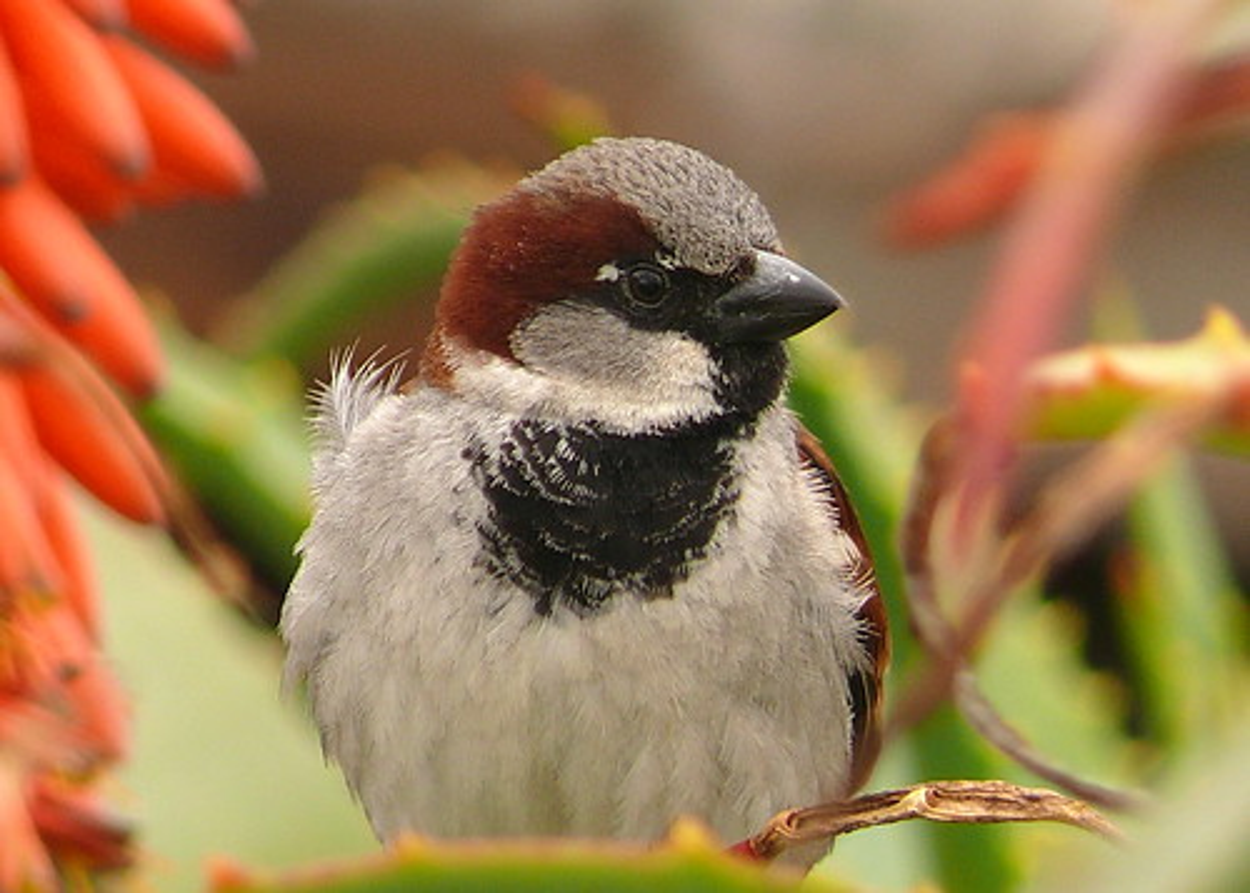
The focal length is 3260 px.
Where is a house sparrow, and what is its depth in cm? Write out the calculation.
Position in the image: (593, 531)
Edge pixels: (548, 831), (643, 141)
Apparent size = √((643 − 548)² + (831 − 141)²) = 697 px
Real size ≈ 6.2 cm
Depth = focal length × real size ÷ apparent size = 3260 × 6.2 ÷ 697 = 29.0 cm
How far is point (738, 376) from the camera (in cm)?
29.4
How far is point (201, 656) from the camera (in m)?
0.322
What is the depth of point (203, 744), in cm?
31.6
